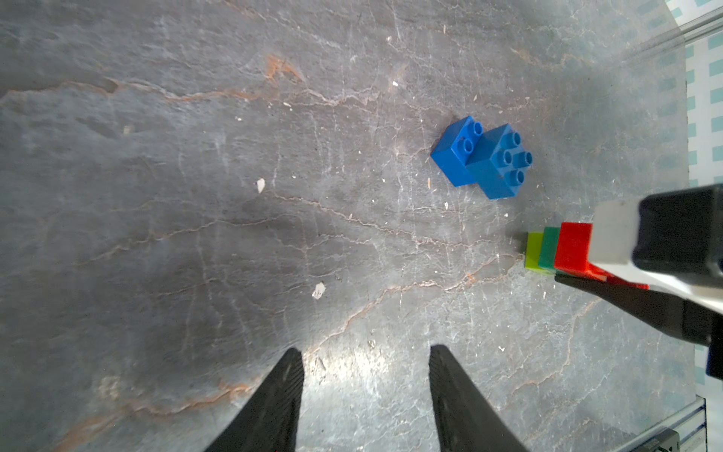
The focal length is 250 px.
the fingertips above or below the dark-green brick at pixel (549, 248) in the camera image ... below
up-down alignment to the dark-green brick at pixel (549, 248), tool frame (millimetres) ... down by 22
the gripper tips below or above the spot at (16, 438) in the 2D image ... above
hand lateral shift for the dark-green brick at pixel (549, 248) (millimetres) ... right by 150
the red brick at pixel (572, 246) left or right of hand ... right
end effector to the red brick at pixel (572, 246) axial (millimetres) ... 88
